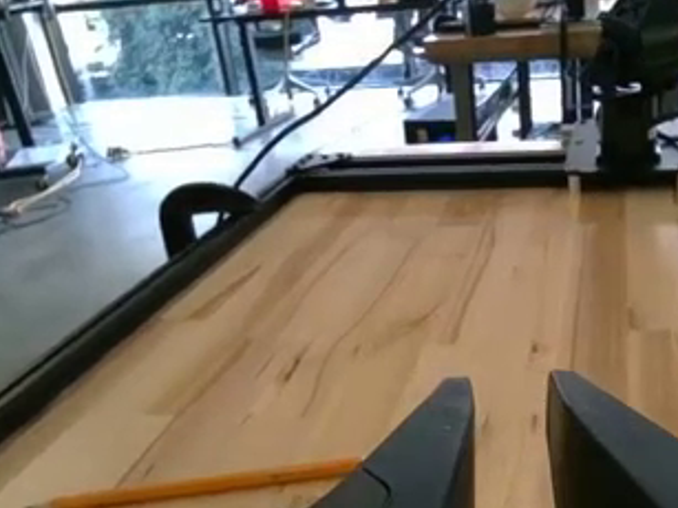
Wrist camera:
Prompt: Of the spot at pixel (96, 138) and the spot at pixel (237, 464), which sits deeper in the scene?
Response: spot at pixel (96, 138)

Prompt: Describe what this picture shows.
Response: A dark two-fingered gripper is over a wooden tabletop with a black edge, near an orange pencil, with desks and bright windows in the room behind.

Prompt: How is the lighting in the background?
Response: Very bright and washed out near the windows

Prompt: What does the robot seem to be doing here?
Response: Possibly reaching for a pencil

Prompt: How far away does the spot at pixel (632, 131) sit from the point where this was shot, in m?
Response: 0.68

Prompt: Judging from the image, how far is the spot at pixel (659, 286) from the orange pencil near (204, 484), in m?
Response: 0.33

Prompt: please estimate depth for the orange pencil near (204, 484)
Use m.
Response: 0.37

